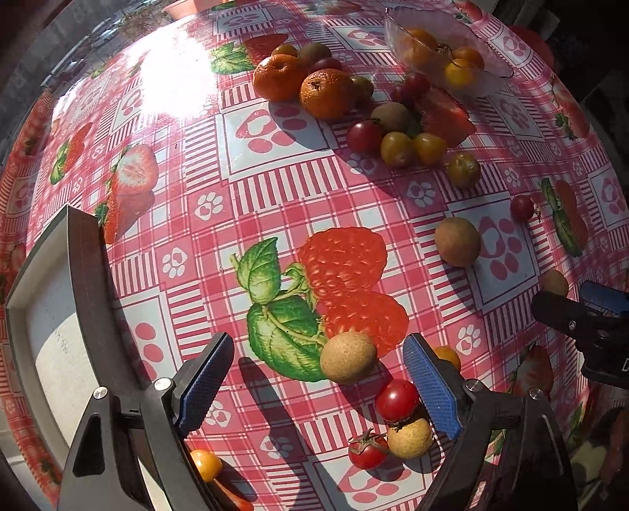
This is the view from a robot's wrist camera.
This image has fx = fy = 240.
By my estimate, point column 407, row 276 is 12.4 cm from the camera.
The z-distance from the camera to point column 477, row 110 is 14.7 cm.
Along the optical axis, point column 192, row 186 is offset behind the red cherry tomato near column 396, row 400 by 3.5 cm.
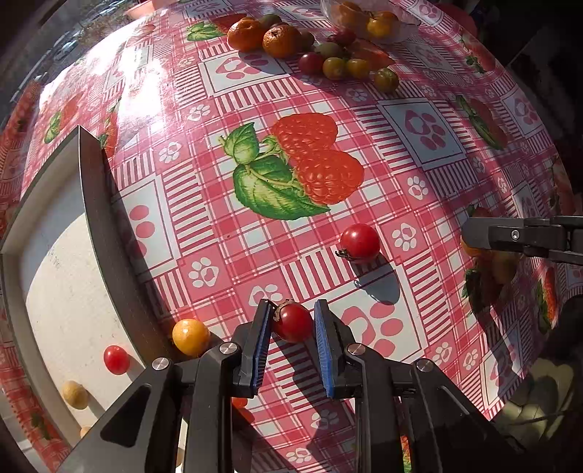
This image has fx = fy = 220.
By my estimate, the desk near column 145, row 95 is 14.1 cm from the camera.
The z-distance from the camera to point column 312, row 123 is 14.2 cm.
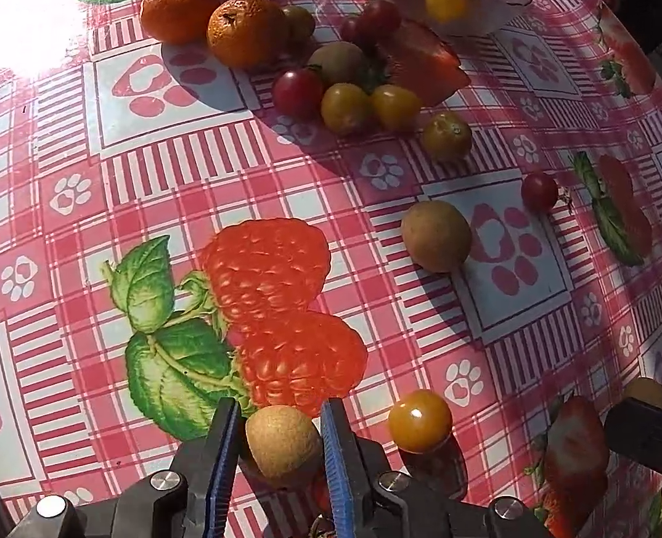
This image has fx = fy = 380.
By my estimate, point column 403, row 371 is 13.5 cm from the camera.
The z-distance from the camera to point column 546, row 503 is 13.6 cm.
